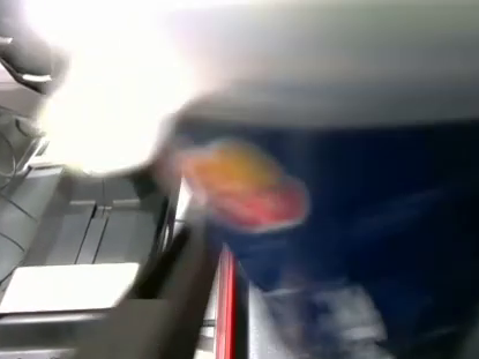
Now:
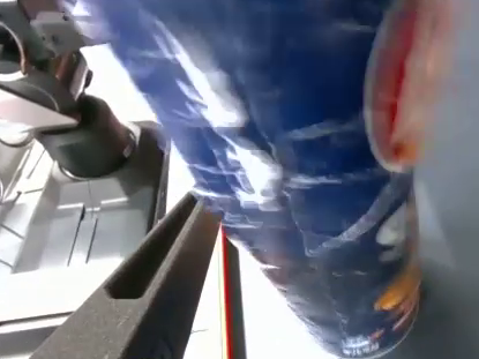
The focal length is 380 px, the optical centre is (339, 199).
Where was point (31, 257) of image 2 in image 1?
[42, 249]
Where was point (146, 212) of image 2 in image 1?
[156, 217]
